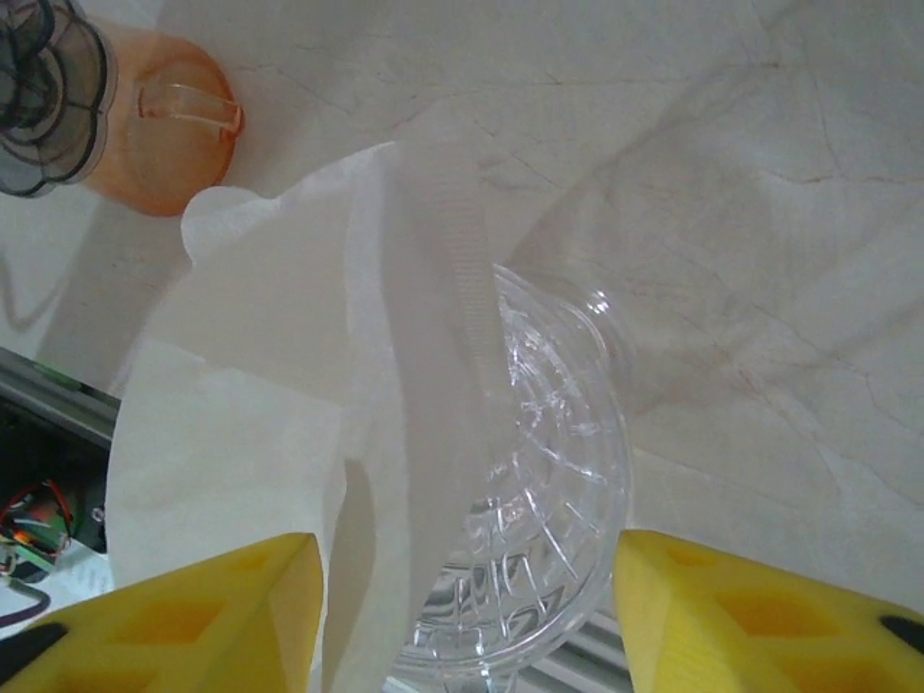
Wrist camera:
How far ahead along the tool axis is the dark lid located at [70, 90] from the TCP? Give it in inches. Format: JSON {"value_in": 8.2}
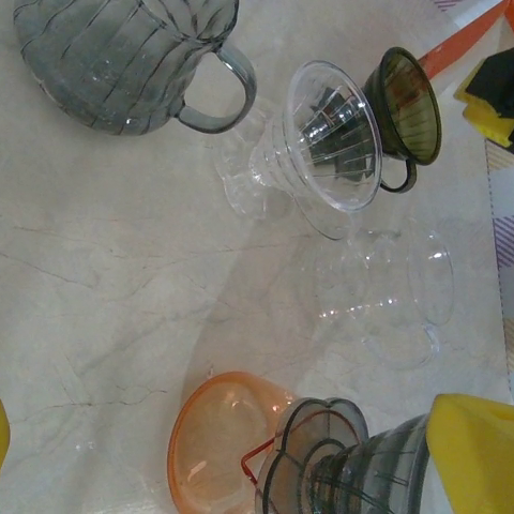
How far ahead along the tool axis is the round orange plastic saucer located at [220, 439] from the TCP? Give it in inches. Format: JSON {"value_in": 5.4}
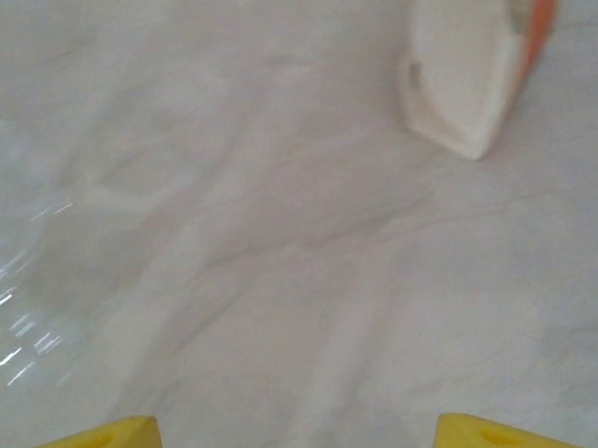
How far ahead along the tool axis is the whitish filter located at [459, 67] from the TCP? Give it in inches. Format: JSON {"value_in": 9.4}
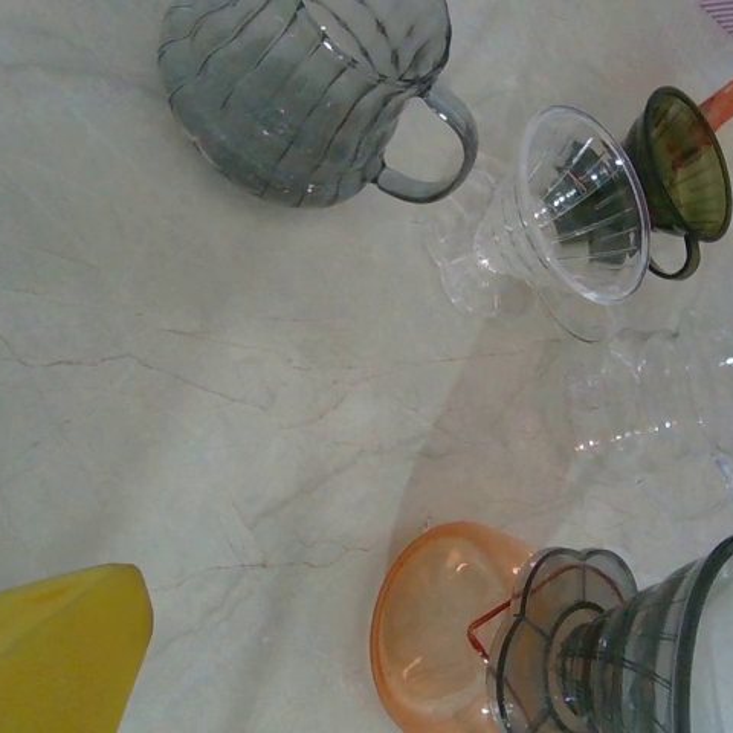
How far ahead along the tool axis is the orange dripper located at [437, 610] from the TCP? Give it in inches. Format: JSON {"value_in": 6.0}
